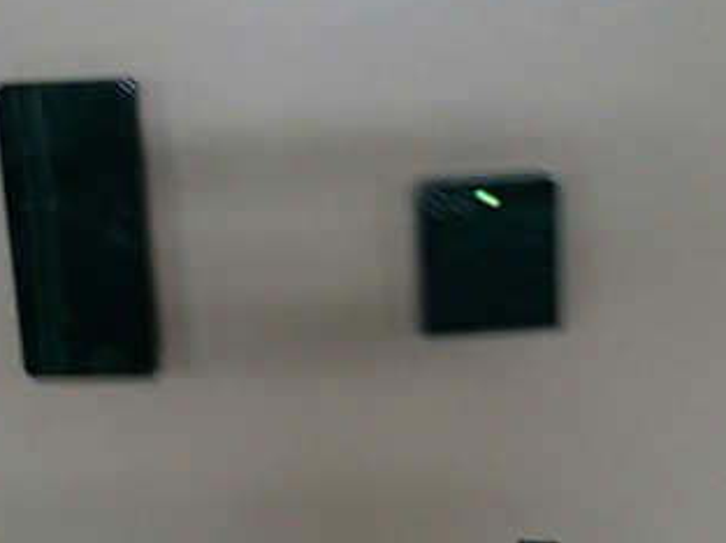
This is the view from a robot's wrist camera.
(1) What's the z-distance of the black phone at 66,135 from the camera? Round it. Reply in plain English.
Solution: The black phone at 66,135 sits 45 cm from the camera.
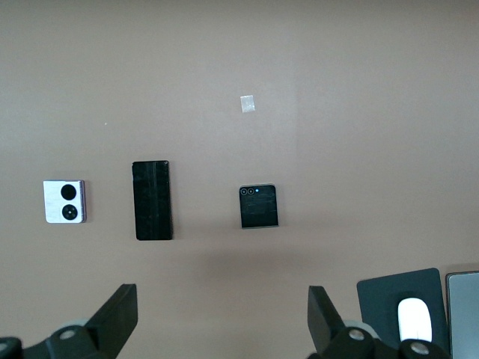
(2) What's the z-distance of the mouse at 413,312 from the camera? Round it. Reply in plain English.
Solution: The mouse at 413,312 sits 56 cm from the camera.
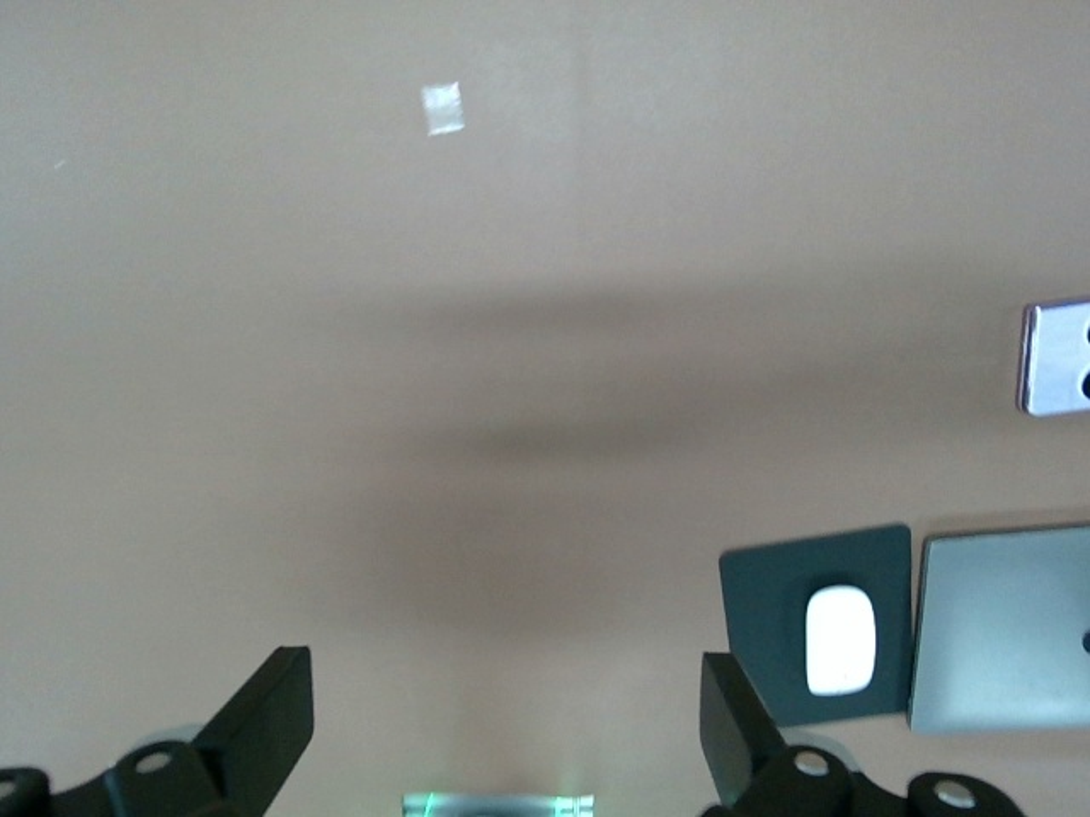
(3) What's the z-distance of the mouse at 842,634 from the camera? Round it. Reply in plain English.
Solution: The mouse at 842,634 sits 57 cm from the camera.
